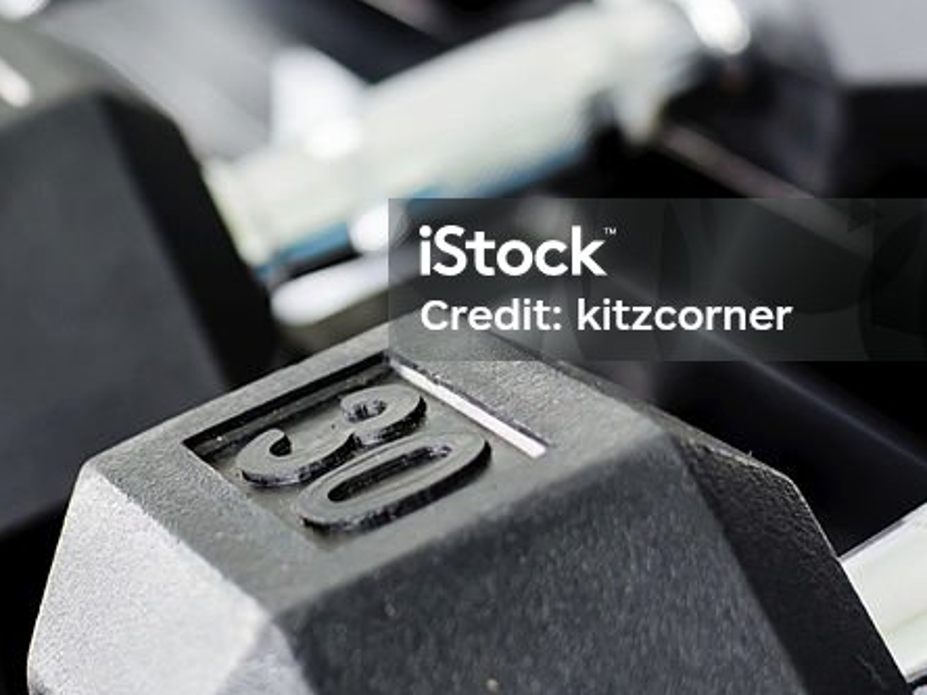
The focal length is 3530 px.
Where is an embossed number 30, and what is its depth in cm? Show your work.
Position in the image: (370, 474)
Opposite edges: (243, 476), (489, 447)
Span in pixels = √((489 - 243)² + (476 - 447)²) = 248 px
Actual span ≈ 3.4 cm
Depth = focal length · actual span / span in pixels = 3530 · 3.4 / 248 = 48.4 cm
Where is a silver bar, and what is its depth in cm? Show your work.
Position in the image: (470, 117)
Opposite edges: (228, 224), (694, 24)
Span in pixels = √((694 - 228)² + (224 - 24)²) = 507 px
Actual span ≈ 9.4 cm
Depth = focal length · actual span / span in pixels = 3530 · 9.4 / 507 = 65.4 cm
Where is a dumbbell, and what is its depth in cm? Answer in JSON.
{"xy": [765, 17], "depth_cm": 65.8}
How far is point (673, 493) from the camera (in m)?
0.464
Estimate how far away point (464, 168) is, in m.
0.651
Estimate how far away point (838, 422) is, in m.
0.606
